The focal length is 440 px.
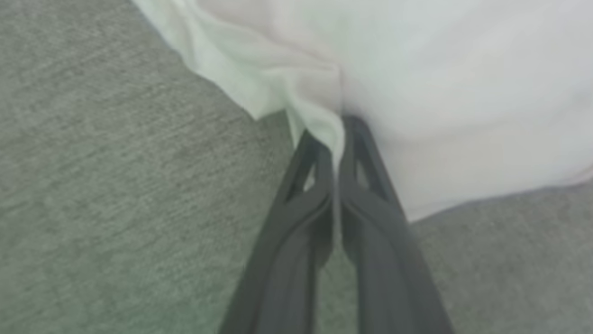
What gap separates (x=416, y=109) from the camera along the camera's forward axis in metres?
0.095

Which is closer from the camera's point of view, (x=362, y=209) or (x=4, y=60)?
(x=362, y=209)

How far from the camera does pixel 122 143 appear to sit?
10.3 centimetres

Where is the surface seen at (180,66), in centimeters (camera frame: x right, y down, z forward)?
(-2.6, -2.3, 10.1)

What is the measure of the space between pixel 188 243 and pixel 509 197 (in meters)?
0.073

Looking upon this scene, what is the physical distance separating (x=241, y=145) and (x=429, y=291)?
5.4 centimetres

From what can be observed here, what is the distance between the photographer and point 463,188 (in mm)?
100

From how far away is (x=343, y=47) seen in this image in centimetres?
9.5

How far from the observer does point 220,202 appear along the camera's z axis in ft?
0.337

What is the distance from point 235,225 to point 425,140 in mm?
46

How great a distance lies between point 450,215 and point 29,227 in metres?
0.094

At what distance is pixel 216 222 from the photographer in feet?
0.339

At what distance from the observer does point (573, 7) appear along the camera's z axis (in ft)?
0.294

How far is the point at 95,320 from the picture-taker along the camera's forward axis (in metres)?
0.108

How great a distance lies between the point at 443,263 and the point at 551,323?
3.1cm

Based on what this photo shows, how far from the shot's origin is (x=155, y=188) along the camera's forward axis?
103mm

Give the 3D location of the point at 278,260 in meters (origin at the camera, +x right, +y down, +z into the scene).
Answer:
(-0.003, 0.014, 0.070)

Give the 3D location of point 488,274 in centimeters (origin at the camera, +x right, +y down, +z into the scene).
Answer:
(4.4, 2.5, 10.1)

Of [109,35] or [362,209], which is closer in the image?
[362,209]
